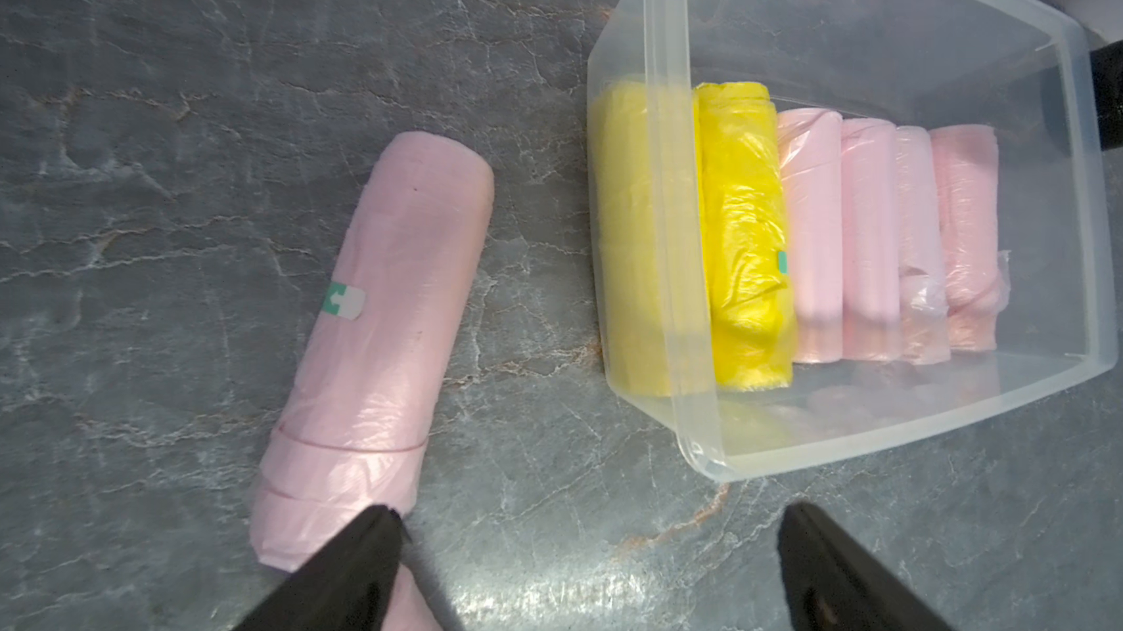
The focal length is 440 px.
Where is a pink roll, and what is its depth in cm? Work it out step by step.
Pixel: (807, 126)
Edge pixels: (809, 108), (812, 362)
Size in the image = sqrt((812 - 809)**2 + (362 - 108)**2) = 254 px
Real size ~ 12.6 cm
Distance from the camera = focal length * real size / size in the image = 440 * 12.6 / 254 = 21.8 cm
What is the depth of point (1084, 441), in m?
0.434
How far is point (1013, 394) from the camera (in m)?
0.219
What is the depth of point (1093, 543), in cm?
42.9
